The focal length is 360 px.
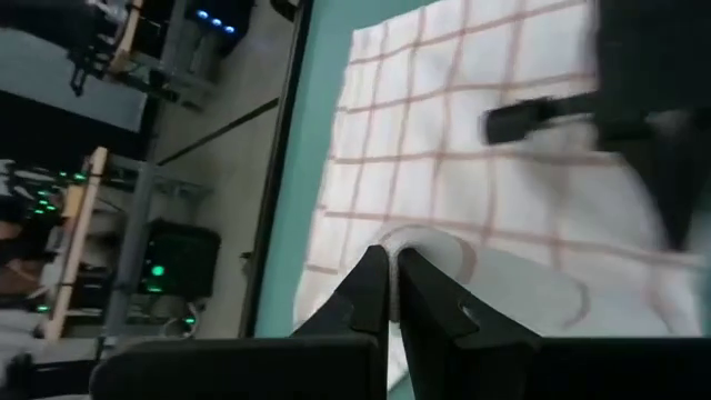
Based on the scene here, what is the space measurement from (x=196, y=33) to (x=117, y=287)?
2463 mm

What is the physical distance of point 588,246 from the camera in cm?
22.8

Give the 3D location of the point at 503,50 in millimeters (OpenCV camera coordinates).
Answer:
(121, -127, 298)

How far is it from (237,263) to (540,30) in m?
2.52

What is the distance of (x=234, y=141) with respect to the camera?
2.96 metres

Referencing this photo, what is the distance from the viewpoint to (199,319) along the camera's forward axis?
2784mm

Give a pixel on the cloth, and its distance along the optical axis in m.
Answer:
(467, 167), 0.301 m

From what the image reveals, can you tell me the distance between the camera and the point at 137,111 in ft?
12.32

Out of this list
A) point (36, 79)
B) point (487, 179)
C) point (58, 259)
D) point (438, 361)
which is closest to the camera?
point (438, 361)

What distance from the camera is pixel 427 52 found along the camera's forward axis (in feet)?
1.19

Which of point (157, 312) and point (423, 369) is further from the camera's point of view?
point (157, 312)

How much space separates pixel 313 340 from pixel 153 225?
9.543 ft

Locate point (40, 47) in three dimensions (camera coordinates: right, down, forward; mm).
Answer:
(-2891, -1413, 3238)

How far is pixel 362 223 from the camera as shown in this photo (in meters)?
0.39

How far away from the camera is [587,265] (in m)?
0.23

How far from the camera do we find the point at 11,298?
2.63 metres

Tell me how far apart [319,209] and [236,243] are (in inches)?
91.14

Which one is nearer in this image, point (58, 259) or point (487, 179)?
point (487, 179)
